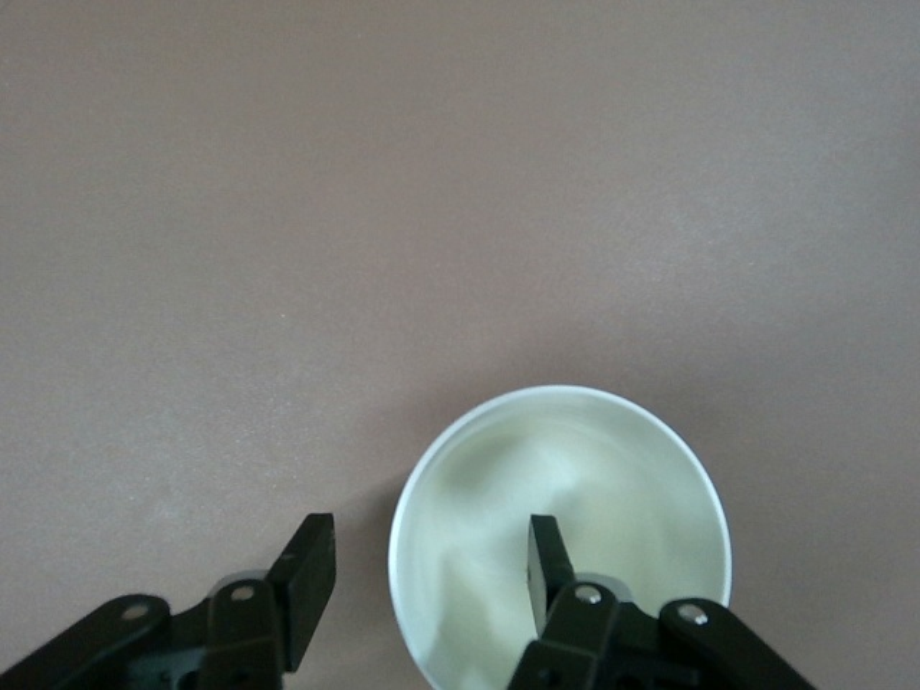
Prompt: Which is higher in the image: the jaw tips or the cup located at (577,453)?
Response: the cup located at (577,453)

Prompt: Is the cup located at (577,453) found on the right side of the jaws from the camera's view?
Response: yes

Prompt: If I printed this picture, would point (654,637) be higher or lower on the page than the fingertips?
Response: lower

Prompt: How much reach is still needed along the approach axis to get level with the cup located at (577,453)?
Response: 3.2 cm

